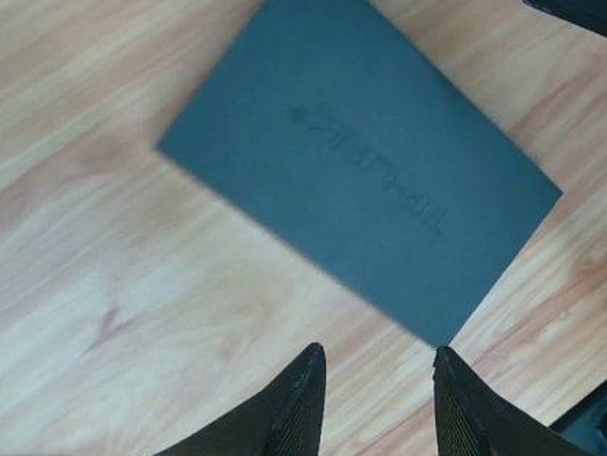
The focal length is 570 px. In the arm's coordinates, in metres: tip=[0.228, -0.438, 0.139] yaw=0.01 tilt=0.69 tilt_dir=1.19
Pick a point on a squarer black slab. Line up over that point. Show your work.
Squarer black slab: pixel (322, 126)
Going straight down, the gripper lands at: (298, 262)
Gap right in the picture ≈ 0.008 m
Gap up in the picture ≈ 0.062 m
Picture right, in the arm's axes = (cos(yaw), sin(yaw)) = (cos(0.01), sin(0.01)) = (1.000, 0.010)
Picture up, in the arm's axes = (-sin(yaw), cos(yaw)) = (-0.010, 1.000)
Move = gap right × picture right + gap up × picture up = 0.008 × (1.000, 0.010) + 0.062 × (-0.010, 1.000) = (0.007, 0.062) m
Target = tip + move = (0.228, -0.438) + (0.007, 0.062) = (0.235, -0.376) m
Length of the move = √(0.007² + 0.062²) = 0.062 m
Lined up already (within 0.02 m)? 0.062 ≥ 0.02, so no
